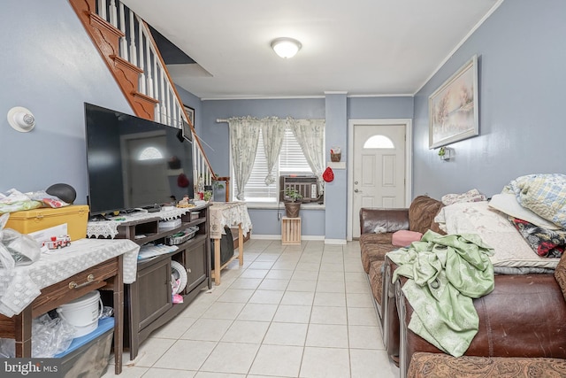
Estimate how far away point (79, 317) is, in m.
1.662
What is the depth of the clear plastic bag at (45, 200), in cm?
166.8
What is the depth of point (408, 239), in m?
2.959
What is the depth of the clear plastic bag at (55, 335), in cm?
151.1
